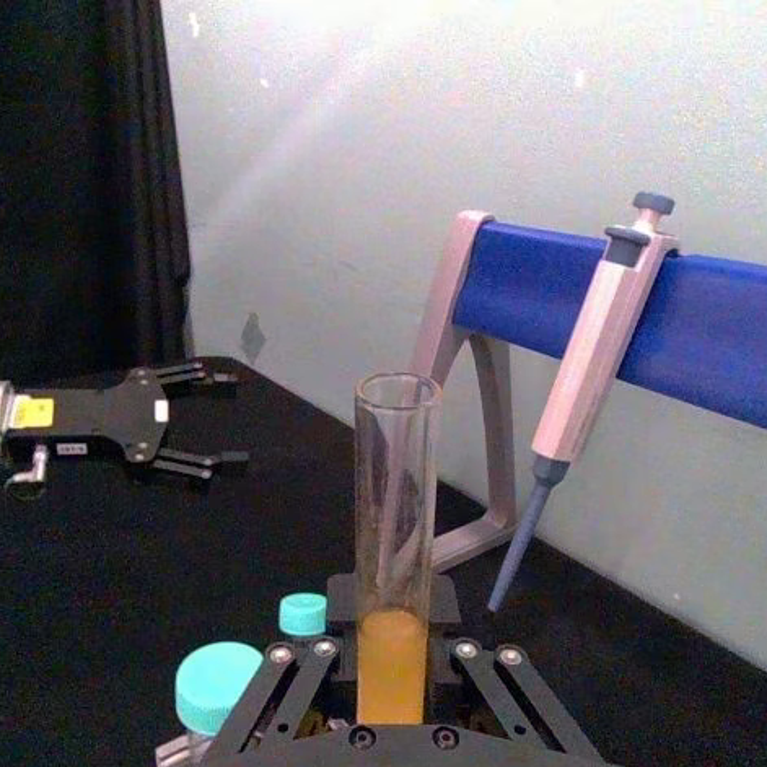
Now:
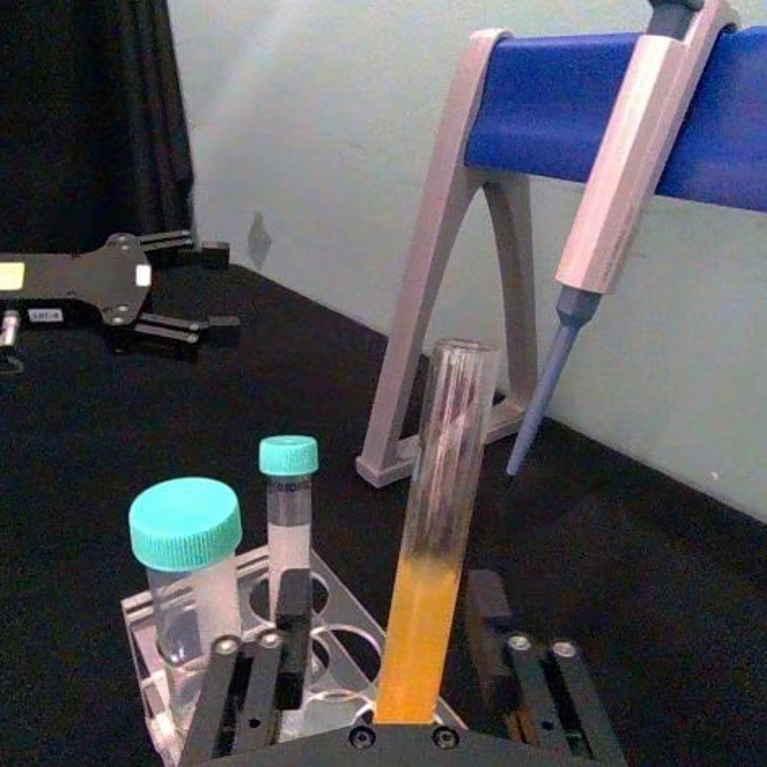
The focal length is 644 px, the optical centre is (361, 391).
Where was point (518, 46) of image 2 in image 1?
[500, 231]
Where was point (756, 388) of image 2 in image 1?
[709, 521]
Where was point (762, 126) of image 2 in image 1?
[700, 337]
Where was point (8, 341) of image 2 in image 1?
[39, 476]
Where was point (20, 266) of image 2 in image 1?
[50, 402]
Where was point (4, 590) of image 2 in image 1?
[23, 713]
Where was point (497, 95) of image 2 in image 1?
[481, 269]
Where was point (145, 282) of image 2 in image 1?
[163, 418]
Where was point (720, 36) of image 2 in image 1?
[665, 260]
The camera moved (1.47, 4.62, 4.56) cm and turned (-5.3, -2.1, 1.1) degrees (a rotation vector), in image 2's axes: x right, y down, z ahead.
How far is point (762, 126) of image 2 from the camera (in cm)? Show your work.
Match in image 1: (700, 337)
Lens distortion: small
With the camera's turn undone = (700, 337) rotated by (5.3, 2.1, -1.1) degrees = (734, 268)
Disparity in y = 268 - 126 = 142 px
Pixels from centre = 268 - 391 = -123 px
Depth = (focal length * move down - pixels from centre * move ahead) / disparity = (644 * 4.62 - (-123) * 4.56) / 142 = (2975.28 - (-560.88)) / 142 = 3536.16 / 142 = 24.9 cm
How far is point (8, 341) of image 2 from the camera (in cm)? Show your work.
Match in image 1: (39, 476)
Lens distortion: small
With the camera's turn undone = (39, 476) rotated by (5.3, 2.1, -1.1) degrees = (72, 421)
Disparity in y = 421 - 341 = 80 px
Pixels from centre = 421 - 391 = 30 px
Depth = (focal length * move down - pixels from centre * move ahead) / disparity = (644 * 4.62 - 30 * 4.56) / 80 = (2975.28 - 136.8) / 80 = 2838.48 / 80 = 35.5 cm
